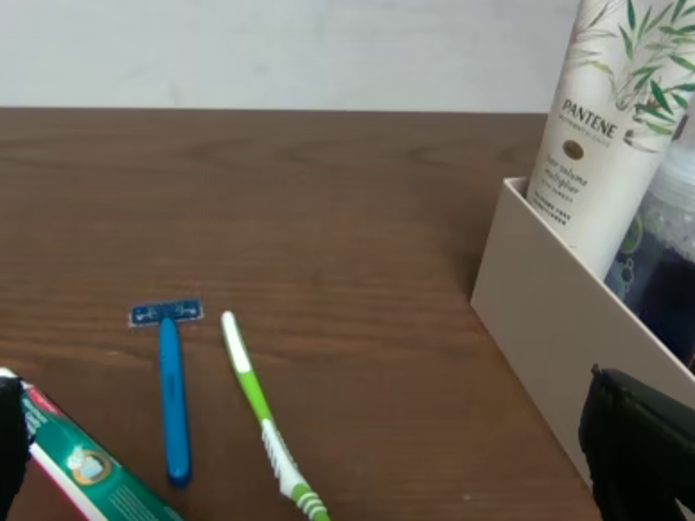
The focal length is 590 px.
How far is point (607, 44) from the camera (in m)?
0.26
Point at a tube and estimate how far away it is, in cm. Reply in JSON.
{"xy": [658, 8], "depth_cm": 23.6}
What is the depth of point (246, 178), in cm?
49.3
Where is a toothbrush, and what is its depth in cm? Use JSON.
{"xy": [295, 487], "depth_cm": 24.8}
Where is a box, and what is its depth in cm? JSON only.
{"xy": [563, 326], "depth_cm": 27.5}
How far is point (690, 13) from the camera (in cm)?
22.5
